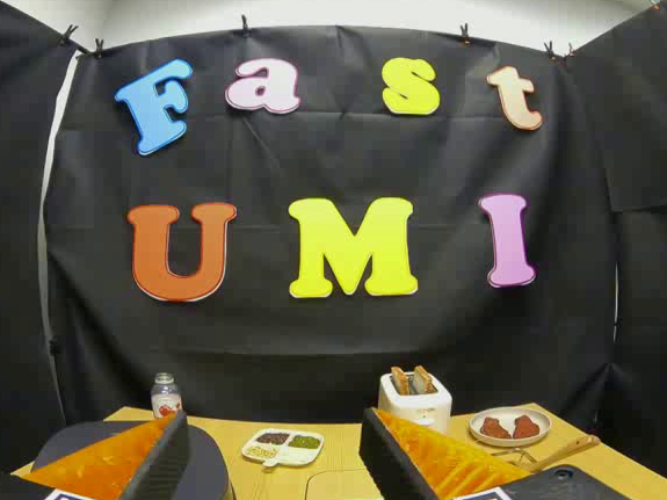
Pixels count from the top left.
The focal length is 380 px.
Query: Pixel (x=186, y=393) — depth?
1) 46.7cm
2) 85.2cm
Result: 2
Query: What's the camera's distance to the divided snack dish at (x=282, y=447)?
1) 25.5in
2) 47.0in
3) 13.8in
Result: 1
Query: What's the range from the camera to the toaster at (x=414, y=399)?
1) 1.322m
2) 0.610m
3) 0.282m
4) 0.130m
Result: 2
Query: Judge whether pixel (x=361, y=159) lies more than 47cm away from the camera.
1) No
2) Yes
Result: 2
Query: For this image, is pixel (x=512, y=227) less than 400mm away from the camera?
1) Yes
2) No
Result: 2
